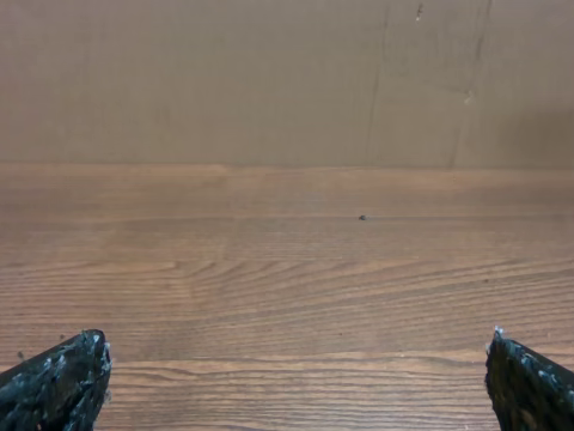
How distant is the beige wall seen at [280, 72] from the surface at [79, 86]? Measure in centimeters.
About 28.8 cm, straight-line.
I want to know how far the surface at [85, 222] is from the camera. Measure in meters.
About 0.464 m.
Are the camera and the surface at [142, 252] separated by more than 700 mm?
No.
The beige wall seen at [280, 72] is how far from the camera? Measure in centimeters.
56.4 cm.
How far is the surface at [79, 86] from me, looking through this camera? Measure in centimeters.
It's about 56.7 cm away.
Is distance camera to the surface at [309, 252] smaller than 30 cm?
No.
